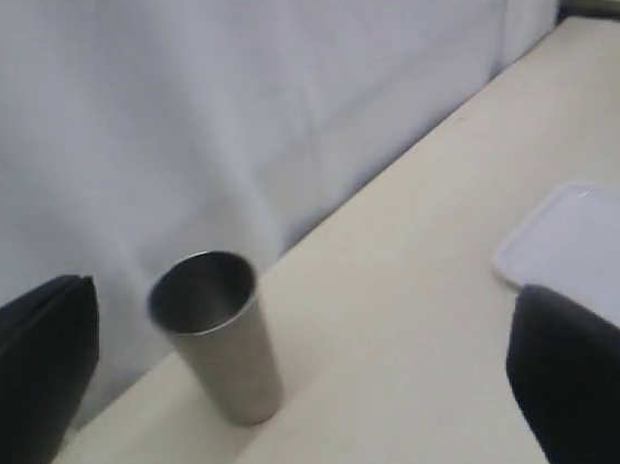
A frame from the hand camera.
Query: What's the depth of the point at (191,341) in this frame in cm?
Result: 39.6 centimetres.
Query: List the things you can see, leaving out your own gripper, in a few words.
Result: metal cup, white tray-like object, pale tabletop, white curtain
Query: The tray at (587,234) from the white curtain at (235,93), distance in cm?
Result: 40.2 centimetres.
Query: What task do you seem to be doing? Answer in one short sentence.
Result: I may be about to pick up the metal cup, though the photo alone doesn't make the task certain.
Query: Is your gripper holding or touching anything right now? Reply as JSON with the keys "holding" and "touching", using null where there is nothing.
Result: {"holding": null, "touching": null}
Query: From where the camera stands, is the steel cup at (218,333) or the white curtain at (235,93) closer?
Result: The steel cup.
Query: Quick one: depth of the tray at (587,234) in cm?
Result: 59.1 centimetres.
